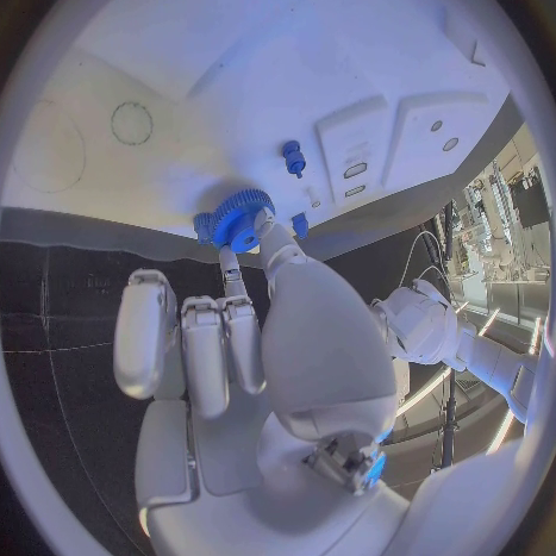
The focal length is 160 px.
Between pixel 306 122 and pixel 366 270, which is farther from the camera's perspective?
pixel 366 270

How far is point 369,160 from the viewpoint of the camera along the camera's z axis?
12.3 centimetres

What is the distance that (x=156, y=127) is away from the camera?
57mm

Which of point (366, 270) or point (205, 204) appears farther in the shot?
point (366, 270)

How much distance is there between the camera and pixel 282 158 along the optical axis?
0.12m

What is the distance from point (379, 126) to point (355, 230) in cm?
29.1

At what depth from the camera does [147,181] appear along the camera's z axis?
8.3 centimetres

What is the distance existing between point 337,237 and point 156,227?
0.37 m

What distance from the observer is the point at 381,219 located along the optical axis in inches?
12.79

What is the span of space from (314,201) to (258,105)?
103 mm

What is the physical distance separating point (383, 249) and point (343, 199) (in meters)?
0.58

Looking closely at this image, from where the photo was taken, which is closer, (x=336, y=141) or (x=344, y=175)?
(x=336, y=141)

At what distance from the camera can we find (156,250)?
0.579 feet

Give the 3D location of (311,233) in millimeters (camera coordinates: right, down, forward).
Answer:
(65, -68, 304)

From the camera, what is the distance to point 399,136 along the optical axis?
3.68 inches

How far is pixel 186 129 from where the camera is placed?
0.07 metres

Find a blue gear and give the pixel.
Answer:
[241, 217]

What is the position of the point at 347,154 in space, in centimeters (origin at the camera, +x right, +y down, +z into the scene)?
(5.8, -8.2, 11.2)
